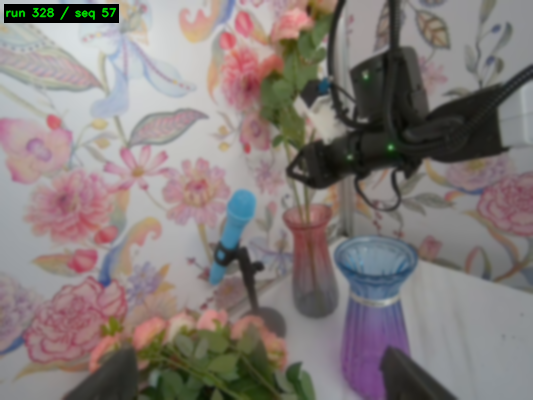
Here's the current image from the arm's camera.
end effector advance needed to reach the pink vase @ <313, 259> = 36 centimeters
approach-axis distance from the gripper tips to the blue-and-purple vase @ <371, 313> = 19 centimeters
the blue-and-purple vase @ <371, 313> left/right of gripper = Right
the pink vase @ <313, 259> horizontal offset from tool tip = Right: 11 centimeters
